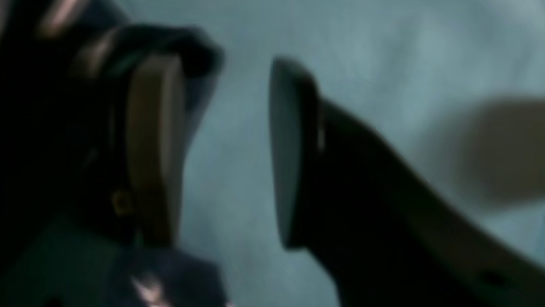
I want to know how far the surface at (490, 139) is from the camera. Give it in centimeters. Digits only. 29.4
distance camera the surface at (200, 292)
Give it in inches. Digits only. 8.3
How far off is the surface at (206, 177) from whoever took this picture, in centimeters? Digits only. 20.4
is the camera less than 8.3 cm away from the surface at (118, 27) Nope.
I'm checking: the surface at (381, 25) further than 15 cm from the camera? Yep.
